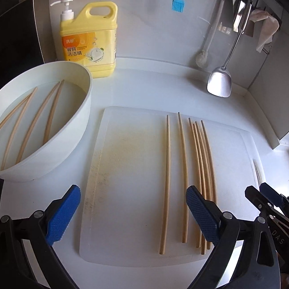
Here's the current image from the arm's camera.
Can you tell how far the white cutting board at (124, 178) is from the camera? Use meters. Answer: approx. 0.19 m
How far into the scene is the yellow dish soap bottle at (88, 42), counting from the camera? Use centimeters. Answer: approx. 23 cm
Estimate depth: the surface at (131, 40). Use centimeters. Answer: approx. 31 cm
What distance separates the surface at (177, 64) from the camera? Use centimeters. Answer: approx. 38 cm
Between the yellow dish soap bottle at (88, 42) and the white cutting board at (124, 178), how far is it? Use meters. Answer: approx. 0.31 m
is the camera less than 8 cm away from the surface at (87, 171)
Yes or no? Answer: no
